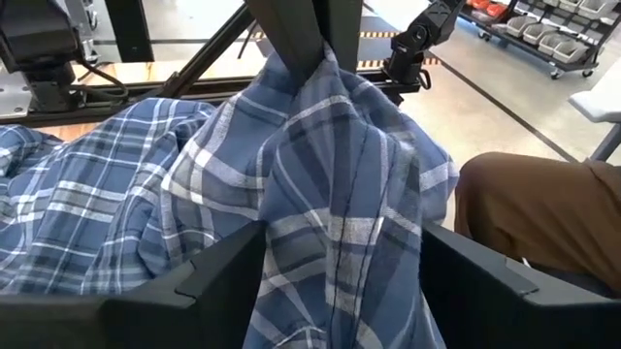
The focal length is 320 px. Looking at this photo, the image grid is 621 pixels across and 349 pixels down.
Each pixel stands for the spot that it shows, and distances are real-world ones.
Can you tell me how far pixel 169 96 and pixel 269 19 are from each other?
468mm

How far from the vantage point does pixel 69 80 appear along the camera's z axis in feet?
1.410

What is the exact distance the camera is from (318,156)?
0.094 m

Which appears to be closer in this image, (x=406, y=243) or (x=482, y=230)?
(x=406, y=243)

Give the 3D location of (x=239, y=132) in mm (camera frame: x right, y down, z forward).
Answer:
(-29, -18, 125)

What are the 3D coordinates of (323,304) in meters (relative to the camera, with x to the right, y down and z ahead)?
(0.003, 0.040, 0.100)

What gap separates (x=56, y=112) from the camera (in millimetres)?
434

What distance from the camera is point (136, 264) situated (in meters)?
0.156

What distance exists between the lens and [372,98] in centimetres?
9.9

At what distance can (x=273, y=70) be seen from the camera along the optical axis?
0.383 feet

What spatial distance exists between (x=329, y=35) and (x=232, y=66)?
1.930 ft

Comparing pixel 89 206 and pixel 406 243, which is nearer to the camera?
pixel 406 243

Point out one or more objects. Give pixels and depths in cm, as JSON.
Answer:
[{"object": "plaid shirt", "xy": [330, 194], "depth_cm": 9.1}]

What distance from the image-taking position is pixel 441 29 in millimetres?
560

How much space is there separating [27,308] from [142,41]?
3.204ft

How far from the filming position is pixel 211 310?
0.202ft

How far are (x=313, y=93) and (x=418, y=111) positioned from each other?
78.03 inches

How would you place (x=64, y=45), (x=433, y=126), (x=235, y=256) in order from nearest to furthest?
(x=235, y=256)
(x=64, y=45)
(x=433, y=126)
